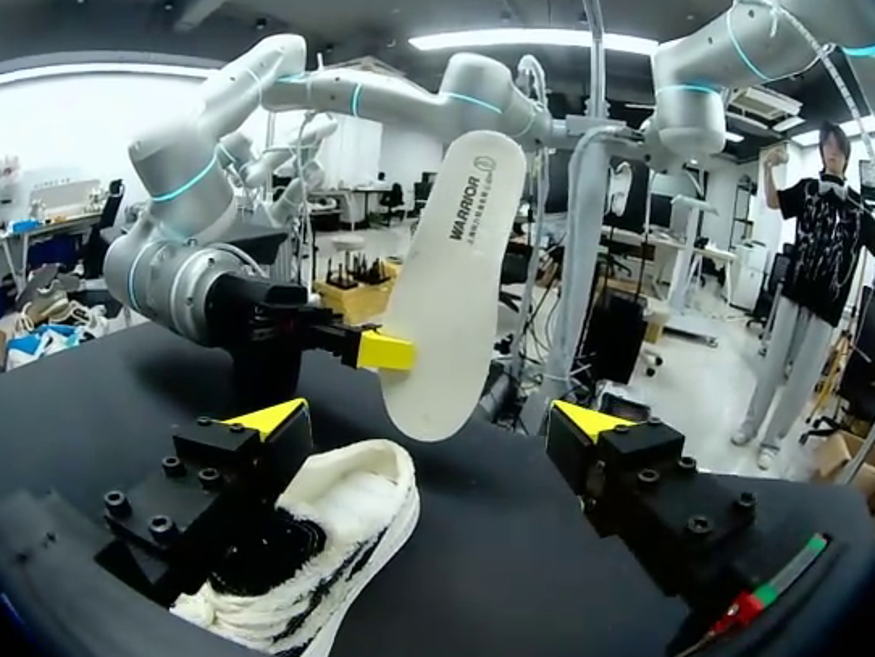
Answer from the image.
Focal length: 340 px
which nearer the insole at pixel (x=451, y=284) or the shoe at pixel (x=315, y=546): The shoe.
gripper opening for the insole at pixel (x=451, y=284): 0.076 meters.
